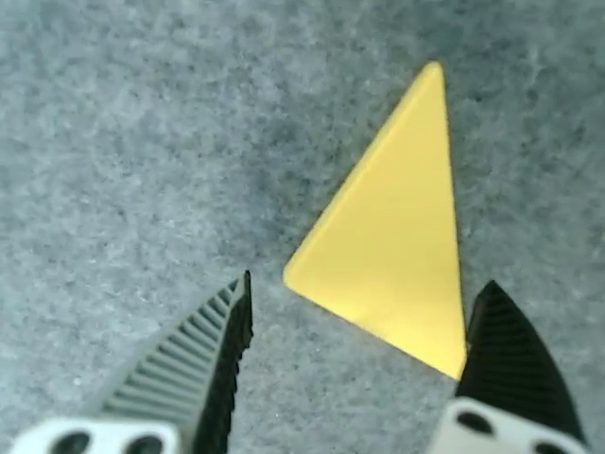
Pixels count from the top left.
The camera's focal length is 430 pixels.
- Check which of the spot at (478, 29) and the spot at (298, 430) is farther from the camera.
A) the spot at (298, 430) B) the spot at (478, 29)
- A
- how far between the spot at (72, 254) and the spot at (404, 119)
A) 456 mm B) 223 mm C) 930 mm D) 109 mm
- D
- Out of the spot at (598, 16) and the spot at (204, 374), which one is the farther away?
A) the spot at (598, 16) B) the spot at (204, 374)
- A
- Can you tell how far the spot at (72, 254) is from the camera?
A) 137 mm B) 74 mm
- A
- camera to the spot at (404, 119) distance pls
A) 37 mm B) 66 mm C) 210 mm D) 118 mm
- D
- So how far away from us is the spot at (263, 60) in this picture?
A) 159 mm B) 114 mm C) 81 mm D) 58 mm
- B
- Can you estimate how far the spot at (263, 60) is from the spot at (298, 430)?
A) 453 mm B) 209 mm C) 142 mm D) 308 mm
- C
